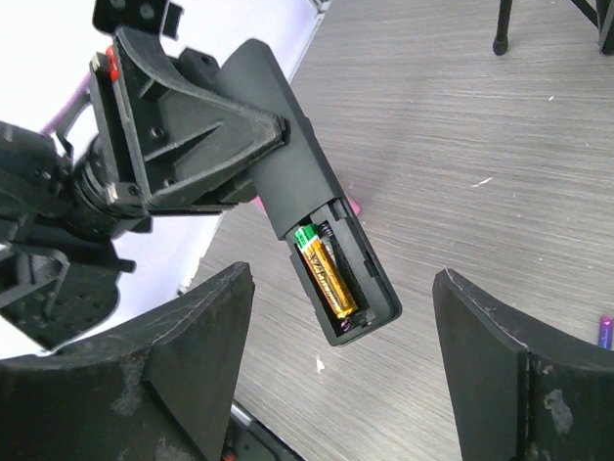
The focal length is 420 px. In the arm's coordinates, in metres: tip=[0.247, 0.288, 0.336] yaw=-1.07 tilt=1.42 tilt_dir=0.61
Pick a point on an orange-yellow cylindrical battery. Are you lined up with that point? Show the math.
Orange-yellow cylindrical battery: pixel (318, 259)
Spot straight below the gripper: (384, 300)
Offset right in the picture ≈ -0.024 m
Offset up in the picture ≈ 0.017 m
Picture right, in the arm's axes = (cos(yaw), sin(yaw)) = (cos(-1.07), sin(-1.07)) = (0.480, -0.877)
Picture up, in the arm's axes = (-sin(yaw), cos(yaw)) = (0.877, 0.480)
Move = offset right × picture right + offset up × picture up = -0.024 × (0.480, -0.877) + 0.017 × (0.877, 0.480) = (0.003, 0.029) m
Goal = tip + move = (0.247, 0.288) + (0.003, 0.029) = (0.250, 0.317) m
Distance to move = √(0.003² + 0.029²) = 0.029 m
Lined up (within 0.02 m)? 0.029 ≥ 0.02, so no
